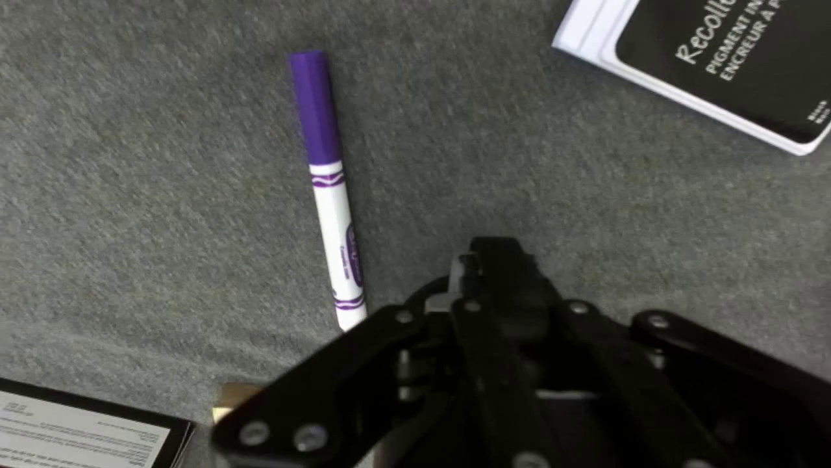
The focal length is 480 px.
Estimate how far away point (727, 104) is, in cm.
19.4
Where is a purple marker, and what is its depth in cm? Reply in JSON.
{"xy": [313, 88], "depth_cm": 19.4}
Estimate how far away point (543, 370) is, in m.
0.132
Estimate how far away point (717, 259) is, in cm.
24.8
